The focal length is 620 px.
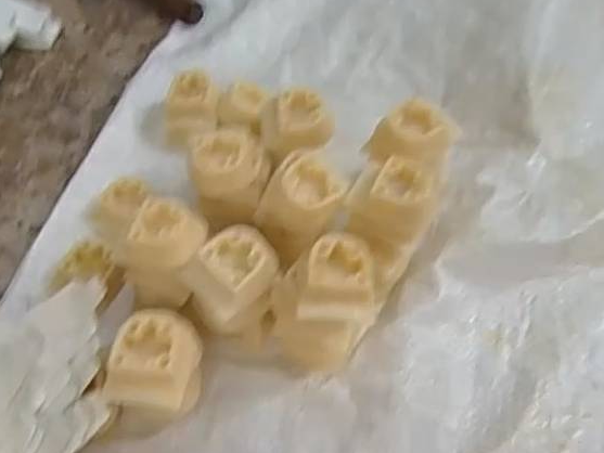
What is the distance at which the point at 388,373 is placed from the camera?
344mm

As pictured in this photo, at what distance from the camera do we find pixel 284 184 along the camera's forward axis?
0.333 metres

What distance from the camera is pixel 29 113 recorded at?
0.452 m

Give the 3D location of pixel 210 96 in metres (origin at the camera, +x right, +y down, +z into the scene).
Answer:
(-0.063, -0.088, 0.421)

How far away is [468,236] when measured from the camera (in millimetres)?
386

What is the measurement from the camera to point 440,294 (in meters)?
0.370

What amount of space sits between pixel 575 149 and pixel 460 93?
92mm

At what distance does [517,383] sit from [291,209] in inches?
6.30

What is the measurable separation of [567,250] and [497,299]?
0.191 ft

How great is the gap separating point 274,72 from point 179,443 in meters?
0.290

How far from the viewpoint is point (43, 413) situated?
0.940 feet

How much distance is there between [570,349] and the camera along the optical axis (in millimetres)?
365

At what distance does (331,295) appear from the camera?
0.973 ft

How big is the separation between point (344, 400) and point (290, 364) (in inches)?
1.55

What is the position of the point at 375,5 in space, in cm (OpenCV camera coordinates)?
(5.8, -17.6, 50.2)

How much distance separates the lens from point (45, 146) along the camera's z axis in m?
0.435

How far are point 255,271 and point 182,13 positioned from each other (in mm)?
276

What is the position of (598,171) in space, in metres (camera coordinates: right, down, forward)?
(0.202, -0.037, 0.438)
